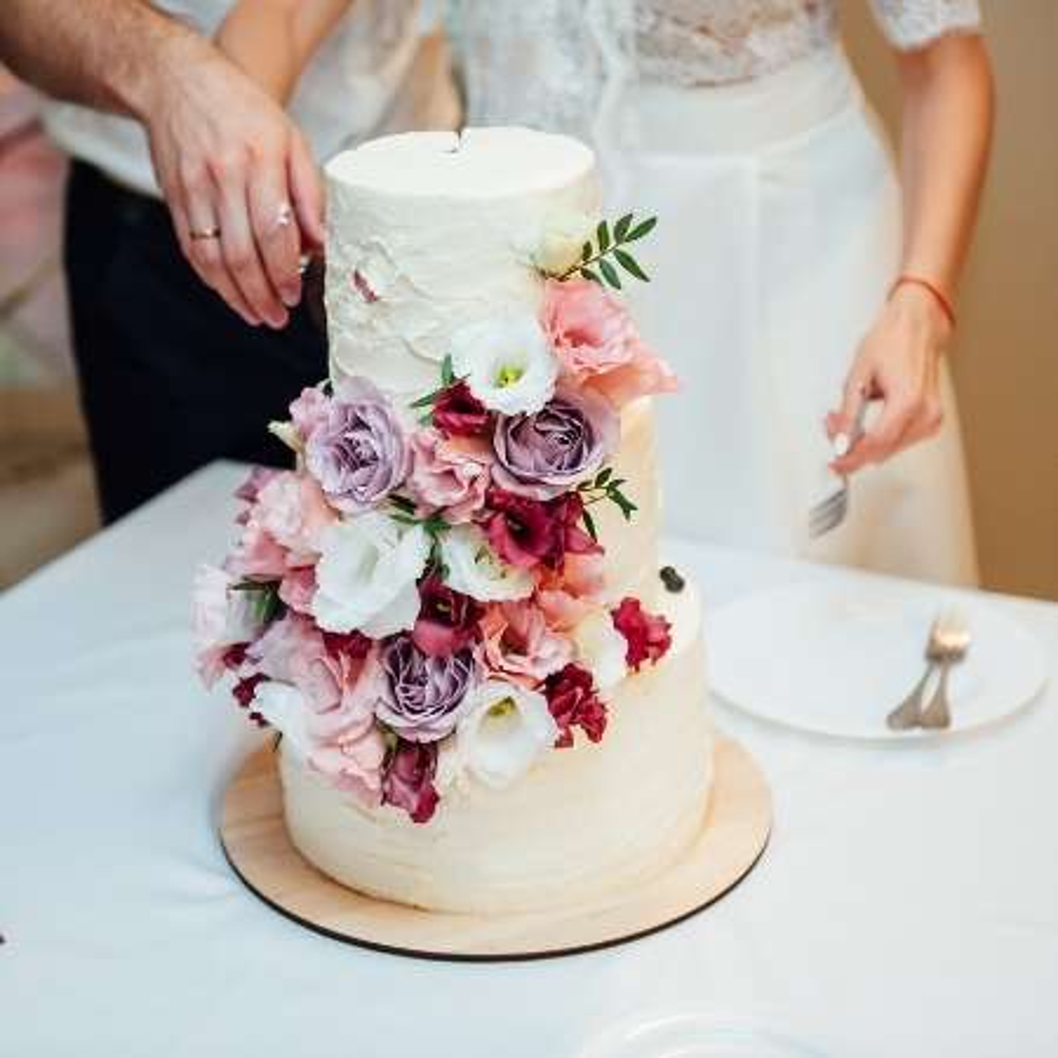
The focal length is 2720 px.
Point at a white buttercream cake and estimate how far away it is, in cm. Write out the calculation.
Position in the image: (400, 335)
Edges: (443, 137), (548, 906)
Size in pixels = √((548 − 443)² + (906 − 137)²) = 776 px
Physical size ≈ 45.7 cm
Depth = focal length × physical size ÷ size in pixels = 2720 × 45.7 ÷ 776 = 160.2 cm
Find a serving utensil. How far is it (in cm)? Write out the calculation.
Position in the image: (840, 494)
Edges: (821, 534), (866, 398)
Size in pixels = √((866 − 821)² + (534 − 398)²) = 143 px
Physical size ≈ 11.9 cm
Depth = focal length × physical size ÷ size in pixels = 2720 × 11.9 ÷ 143 = 226.3 cm
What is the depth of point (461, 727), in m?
1.535
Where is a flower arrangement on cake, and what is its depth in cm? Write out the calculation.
Position in the image: (445, 548)
Edges: (318, 769), (647, 219)
Size in pixels = √((647 − 318)² + (769 − 219)²) = 641 px
Physical size ≈ 36.1 cm
Depth = focal length × physical size ÷ size in pixels = 2720 × 36.1 ÷ 641 = 153.2 cm
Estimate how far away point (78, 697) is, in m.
1.862
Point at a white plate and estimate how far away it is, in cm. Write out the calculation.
Position in the image: (864, 657)
Edges: (708, 652), (1045, 664)
Size in pixels = √((1045 − 708)² + (664 − 652)²) = 337 px
Physical size ≈ 23.1 cm
Depth = focal length × physical size ÷ size in pixels = 2720 × 23.1 ÷ 337 = 186.4 cm
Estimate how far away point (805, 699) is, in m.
1.822
